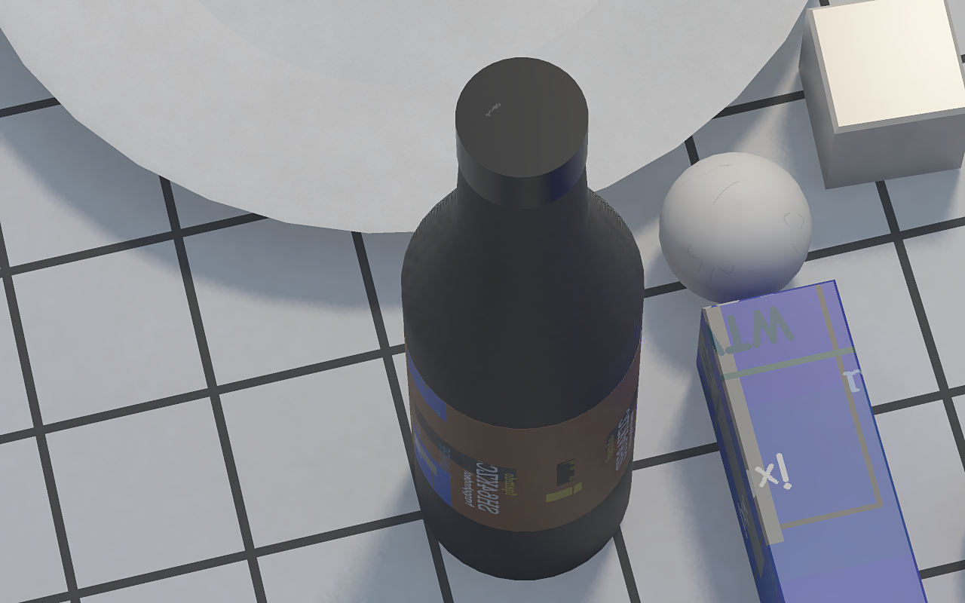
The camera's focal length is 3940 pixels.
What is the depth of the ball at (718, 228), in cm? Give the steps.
Actual span ≈ 4.2 cm
Opposite edges: (659, 241), (809, 209)
Span in pixels = √((809 - 659)² + (241 - 209)²) = 153 px
Depth = focal length × actual span / span in pixels = 3940 × 4.2 / 153 = 108.2 cm
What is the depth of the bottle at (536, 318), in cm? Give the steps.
Actual span ≈ 5.8 cm
Opposite edges: (403, 318), (641, 318)
Span in pixels = 641 - 403 = 238 px
Depth = focal length × actual span / span in pixels = 3940 × 5.8 / 238 = 96.0 cm
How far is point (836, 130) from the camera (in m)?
1.094
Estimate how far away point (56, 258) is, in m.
1.124
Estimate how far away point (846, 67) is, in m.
1.101
